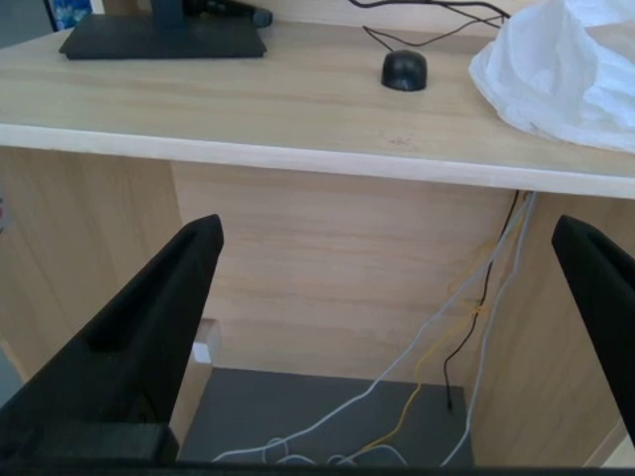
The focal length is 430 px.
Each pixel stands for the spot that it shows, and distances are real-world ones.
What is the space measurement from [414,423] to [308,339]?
0.370m

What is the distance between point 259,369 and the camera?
1.306 m

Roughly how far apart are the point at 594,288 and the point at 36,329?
27.71 inches

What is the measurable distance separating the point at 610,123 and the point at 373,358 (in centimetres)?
100.6

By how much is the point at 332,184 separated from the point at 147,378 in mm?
838

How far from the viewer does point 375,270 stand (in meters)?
1.029

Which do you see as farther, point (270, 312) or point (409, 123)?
point (270, 312)

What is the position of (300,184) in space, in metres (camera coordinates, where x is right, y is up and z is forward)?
(-0.032, 0.111, 0.920)

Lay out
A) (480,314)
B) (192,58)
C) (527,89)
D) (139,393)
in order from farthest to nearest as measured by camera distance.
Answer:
(480,314) → (192,58) → (527,89) → (139,393)

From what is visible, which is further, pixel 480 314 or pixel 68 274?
pixel 480 314

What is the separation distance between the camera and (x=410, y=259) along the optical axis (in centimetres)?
99.4

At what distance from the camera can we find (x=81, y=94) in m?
0.432

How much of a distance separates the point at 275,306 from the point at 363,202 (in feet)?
1.291

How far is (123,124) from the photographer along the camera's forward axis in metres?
0.374

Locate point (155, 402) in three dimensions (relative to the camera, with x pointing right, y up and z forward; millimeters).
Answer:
(-33, -34, 91)

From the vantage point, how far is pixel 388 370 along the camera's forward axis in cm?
123.4

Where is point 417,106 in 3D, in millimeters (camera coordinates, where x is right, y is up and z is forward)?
(103, 135, 440)

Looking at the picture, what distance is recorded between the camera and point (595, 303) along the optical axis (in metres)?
0.105

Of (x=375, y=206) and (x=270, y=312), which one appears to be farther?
(x=270, y=312)

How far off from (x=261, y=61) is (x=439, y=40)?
307mm

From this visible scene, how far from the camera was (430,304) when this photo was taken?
1.069 meters

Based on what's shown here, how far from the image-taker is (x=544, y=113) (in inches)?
14.34

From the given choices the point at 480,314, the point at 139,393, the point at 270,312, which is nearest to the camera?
the point at 139,393
